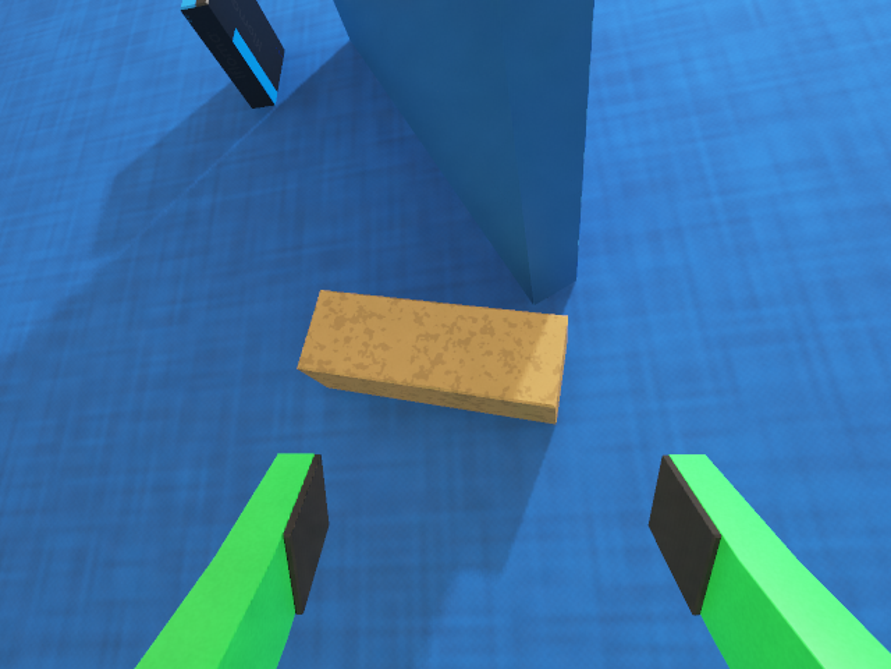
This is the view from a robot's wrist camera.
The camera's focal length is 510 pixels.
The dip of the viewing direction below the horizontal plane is 66 deg.
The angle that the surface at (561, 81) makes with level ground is 90 deg.
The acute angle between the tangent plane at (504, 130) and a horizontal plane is 90 deg.
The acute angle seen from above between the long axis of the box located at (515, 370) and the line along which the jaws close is 12 deg.
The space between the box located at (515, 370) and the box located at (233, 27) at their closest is 14.2 cm.
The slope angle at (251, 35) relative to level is 90 deg.
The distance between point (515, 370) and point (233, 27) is 21.8 cm.
